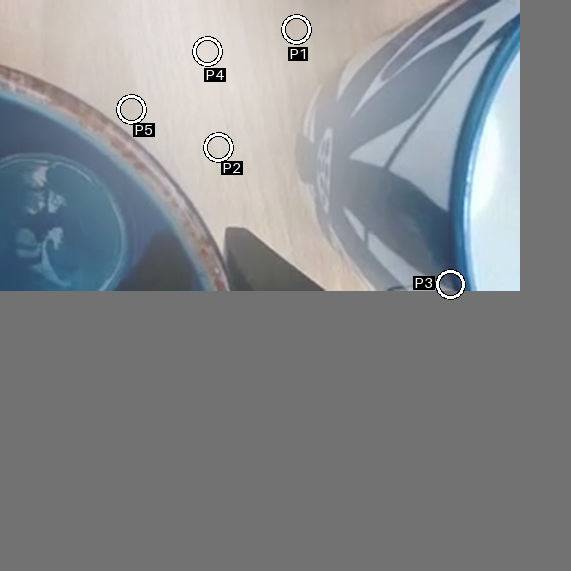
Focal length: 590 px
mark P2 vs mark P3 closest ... mark P3
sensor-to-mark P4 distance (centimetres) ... 20.5
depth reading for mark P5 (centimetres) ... 20.8
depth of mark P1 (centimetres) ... 20.7
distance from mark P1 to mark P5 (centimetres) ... 6.3
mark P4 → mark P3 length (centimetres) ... 13.6
